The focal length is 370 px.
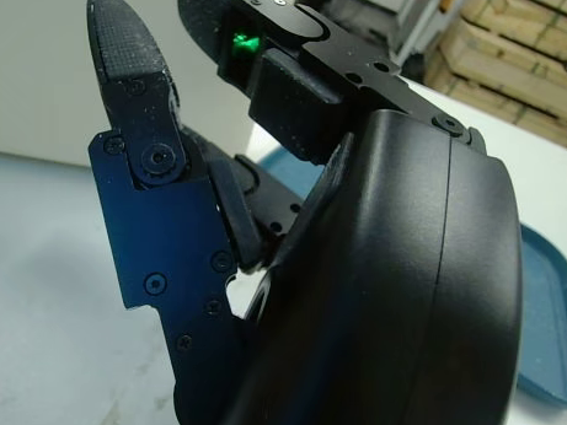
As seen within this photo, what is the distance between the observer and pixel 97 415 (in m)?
0.154

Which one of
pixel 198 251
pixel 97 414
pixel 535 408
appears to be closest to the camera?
pixel 198 251

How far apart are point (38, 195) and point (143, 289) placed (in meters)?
0.184

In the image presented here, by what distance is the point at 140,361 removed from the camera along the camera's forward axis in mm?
173

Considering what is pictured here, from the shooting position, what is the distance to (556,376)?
0.260 metres

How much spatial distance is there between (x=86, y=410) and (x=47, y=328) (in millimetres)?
43

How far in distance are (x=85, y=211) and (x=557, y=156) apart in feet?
1.979

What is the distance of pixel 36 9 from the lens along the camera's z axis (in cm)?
16.4

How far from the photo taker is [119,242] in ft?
0.245

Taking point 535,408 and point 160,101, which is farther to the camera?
point 535,408

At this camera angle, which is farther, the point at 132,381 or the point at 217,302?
the point at 132,381

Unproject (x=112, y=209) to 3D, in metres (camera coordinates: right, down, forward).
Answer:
(-0.036, -0.001, 0.075)

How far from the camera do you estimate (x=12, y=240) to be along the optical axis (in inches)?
7.51

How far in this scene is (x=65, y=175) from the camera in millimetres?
228

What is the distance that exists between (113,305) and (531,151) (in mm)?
553

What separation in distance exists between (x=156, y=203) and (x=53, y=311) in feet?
0.461

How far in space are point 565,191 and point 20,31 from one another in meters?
0.561

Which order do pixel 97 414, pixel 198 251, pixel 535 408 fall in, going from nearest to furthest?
1. pixel 198 251
2. pixel 97 414
3. pixel 535 408

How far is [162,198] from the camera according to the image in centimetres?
7.6

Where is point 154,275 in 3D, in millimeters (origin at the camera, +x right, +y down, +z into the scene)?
(-27, 13, 75)

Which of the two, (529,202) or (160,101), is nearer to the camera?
(160,101)

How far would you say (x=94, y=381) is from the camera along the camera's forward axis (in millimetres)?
162

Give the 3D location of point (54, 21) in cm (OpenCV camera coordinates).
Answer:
(-11.2, -9.4, 16.9)
